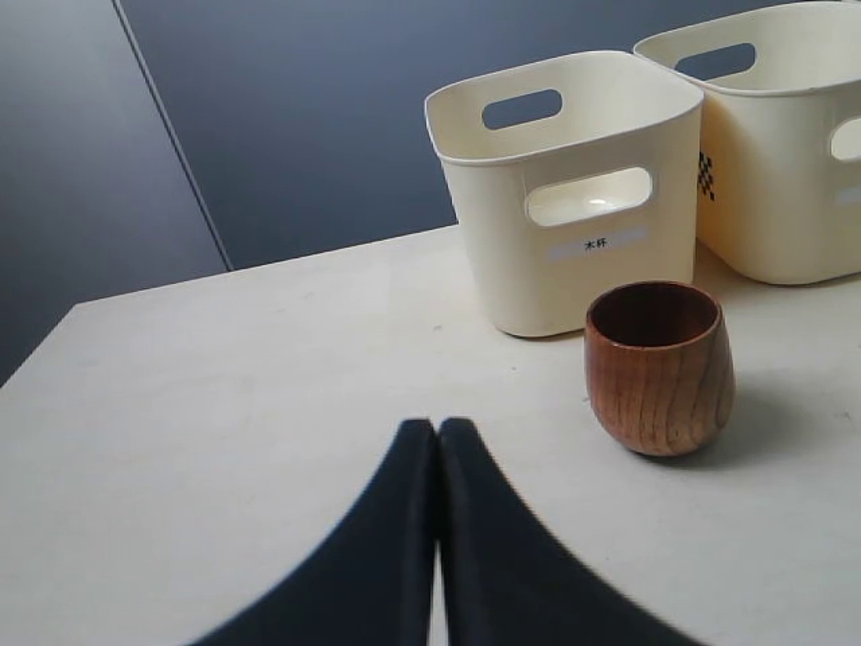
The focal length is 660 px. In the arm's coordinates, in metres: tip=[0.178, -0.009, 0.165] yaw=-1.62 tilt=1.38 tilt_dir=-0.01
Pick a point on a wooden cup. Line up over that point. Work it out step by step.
Wooden cup: at (661, 366)
Going straight down, the gripper lands: below the image
Offset right in the image: about 0.093 m
Offset up in the image: about 0.183 m
Image right, in the arm's axes = (cos(yaw), sin(yaw)) = (cos(-1.62), sin(-1.62)) = (-0.049, -0.999)
Image up, in the arm's axes = (-sin(yaw), cos(yaw)) = (0.999, -0.049)
Move = offset right * image right + offset up * image up = 0.093 * (-0.049, -0.999) + 0.183 * (0.999, -0.049) = (0.178, -0.102) m
Target = tip + move = (0.178, -0.009) + (0.178, -0.102) = (0.356, -0.111) m
Length of the move = sqrt(0.178^2 + (-0.102)^2) = 0.205 m
Lined up before moving (within 0.02 m)? 0.205 >= 0.02, so no
